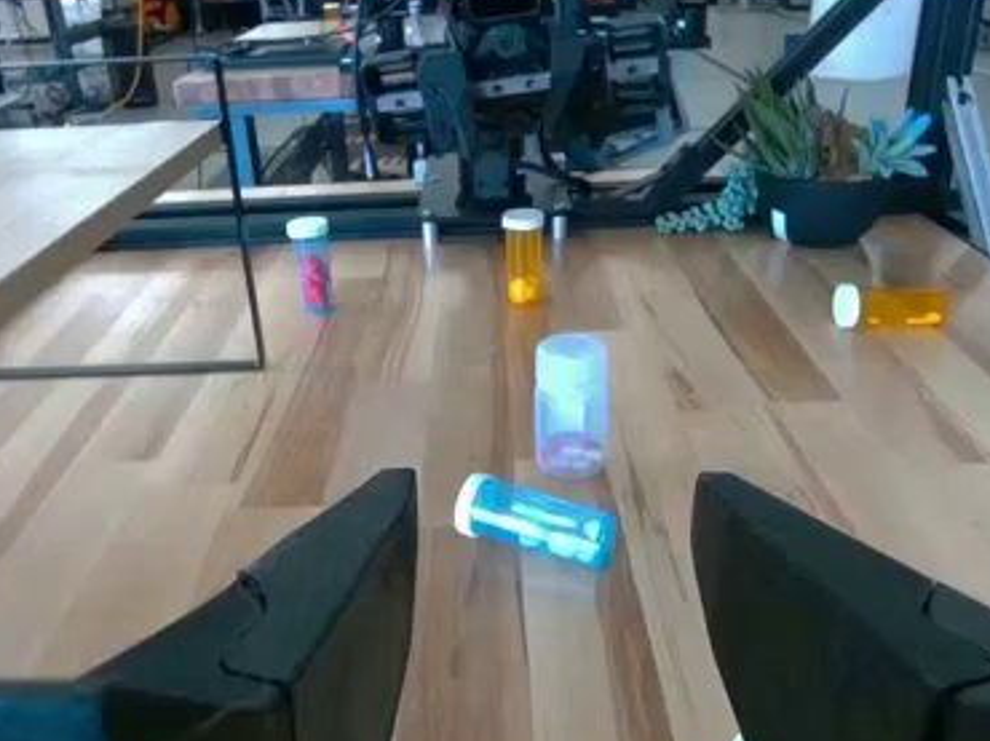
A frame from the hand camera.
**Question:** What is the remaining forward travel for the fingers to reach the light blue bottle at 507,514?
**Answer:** about 8.5 inches

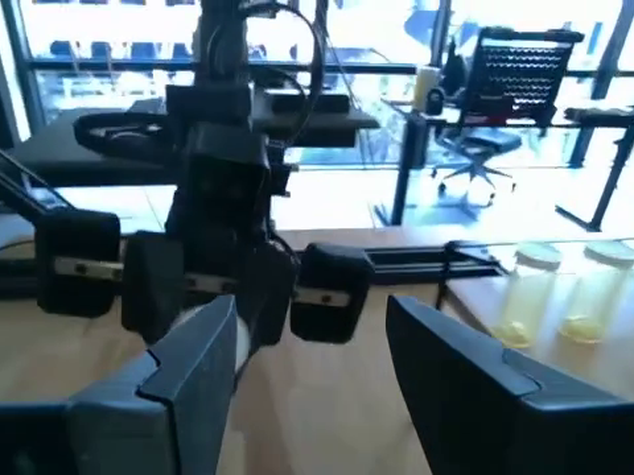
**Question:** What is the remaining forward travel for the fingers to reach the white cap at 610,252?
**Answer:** about 5.0 inches

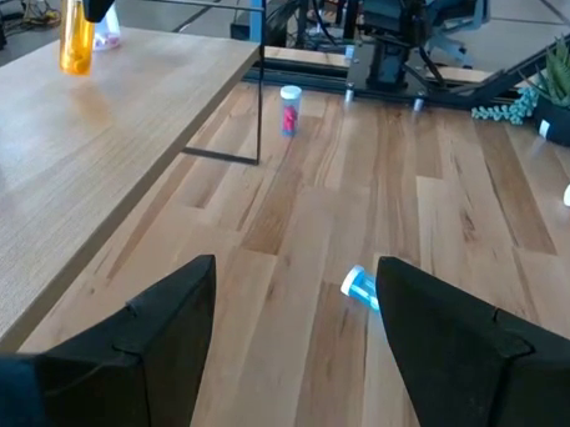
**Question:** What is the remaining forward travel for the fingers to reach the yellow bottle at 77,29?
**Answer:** about 8.6 inches

